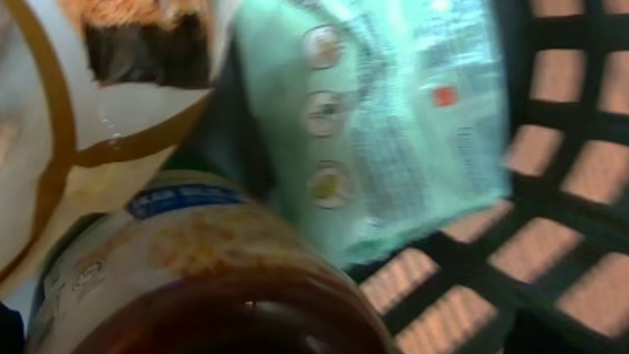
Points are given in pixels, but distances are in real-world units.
[request] Judging from the image, how far is the spot at pixel x=606, y=232 from the spot at pixel x=423, y=44?
[reply] 6.9 centimetres.
[request] How far away does the spot at pixel x=606, y=232 sit from the point where this was shot?
[reply] 14.4 centimetres.
[request] Let me know the depth of the mint-green packet located at x=384, y=36.
[reply] 13.9 centimetres.
[request] If I'm looking through this camera, how far away is the spot at pixel x=423, y=44?
[reply] 14.7 centimetres.
[request] Estimate depth: the spot at pixel x=628, y=159.
[reply] 14.9 centimetres.
